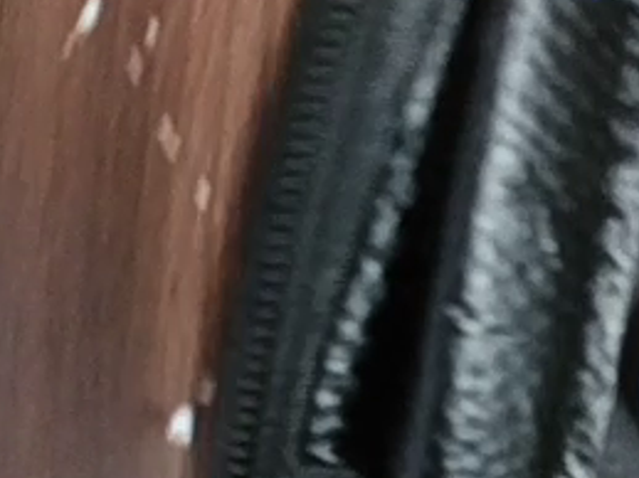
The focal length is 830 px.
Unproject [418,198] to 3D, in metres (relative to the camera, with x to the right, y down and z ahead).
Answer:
(0.010, -0.004, 0.082)

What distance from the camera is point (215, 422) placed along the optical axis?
9.5 cm

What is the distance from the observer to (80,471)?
0.321ft

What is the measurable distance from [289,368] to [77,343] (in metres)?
0.03

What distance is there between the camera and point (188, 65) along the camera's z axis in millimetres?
93

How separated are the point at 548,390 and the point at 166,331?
0.04m

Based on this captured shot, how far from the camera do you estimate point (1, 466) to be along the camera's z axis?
10.0cm

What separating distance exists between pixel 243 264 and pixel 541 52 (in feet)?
0.13

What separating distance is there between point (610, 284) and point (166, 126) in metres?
0.05

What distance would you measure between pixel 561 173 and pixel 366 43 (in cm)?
2.4

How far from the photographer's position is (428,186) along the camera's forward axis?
3.22 inches

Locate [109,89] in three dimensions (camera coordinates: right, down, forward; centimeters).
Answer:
(-2.4, -1.7, 9.4)

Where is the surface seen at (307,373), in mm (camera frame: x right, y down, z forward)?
(-1, 14, 86)

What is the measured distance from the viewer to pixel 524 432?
0.08 meters

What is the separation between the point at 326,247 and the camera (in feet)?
0.28

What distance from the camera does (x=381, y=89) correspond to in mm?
84

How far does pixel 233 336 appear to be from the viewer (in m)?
0.09
